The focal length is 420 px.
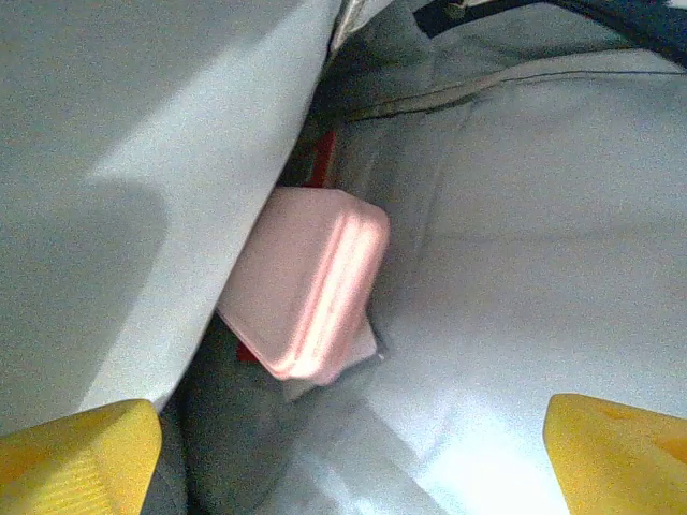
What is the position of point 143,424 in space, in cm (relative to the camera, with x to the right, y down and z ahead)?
(-4.3, 3.6, 8.8)

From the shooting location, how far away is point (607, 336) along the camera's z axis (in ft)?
0.549

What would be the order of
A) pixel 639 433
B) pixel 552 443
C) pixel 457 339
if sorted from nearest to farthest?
pixel 639 433
pixel 552 443
pixel 457 339

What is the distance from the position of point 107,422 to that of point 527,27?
0.221m

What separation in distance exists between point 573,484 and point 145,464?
89mm

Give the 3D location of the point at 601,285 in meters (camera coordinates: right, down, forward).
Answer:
(0.106, 0.012, 0.172)

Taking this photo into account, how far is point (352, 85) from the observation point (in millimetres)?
276

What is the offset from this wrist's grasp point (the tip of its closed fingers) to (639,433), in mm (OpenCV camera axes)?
(49, -5, -22)

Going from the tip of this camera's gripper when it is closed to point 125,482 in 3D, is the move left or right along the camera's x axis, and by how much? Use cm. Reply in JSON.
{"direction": "left", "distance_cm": 4.5}

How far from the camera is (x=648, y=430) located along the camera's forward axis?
0.072 m

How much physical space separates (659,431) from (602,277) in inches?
4.51

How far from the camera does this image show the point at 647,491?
64 mm

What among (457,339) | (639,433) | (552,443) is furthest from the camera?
(457,339)

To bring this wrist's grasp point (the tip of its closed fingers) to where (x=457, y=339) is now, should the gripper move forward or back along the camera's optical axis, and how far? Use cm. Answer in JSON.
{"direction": "forward", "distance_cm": 10.4}

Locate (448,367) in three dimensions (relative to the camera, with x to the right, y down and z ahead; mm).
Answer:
(48, 52, 196)

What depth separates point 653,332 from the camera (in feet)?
0.524

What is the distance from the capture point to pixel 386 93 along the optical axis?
253 millimetres

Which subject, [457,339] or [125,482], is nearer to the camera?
[125,482]

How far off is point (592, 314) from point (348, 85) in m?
0.202

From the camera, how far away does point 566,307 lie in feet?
0.583

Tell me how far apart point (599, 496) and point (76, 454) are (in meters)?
0.091

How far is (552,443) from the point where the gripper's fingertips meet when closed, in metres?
0.045

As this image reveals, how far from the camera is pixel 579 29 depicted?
0.180 meters

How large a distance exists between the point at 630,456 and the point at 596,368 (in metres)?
0.114

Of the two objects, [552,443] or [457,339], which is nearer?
[552,443]

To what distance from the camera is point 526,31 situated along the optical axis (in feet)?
0.634
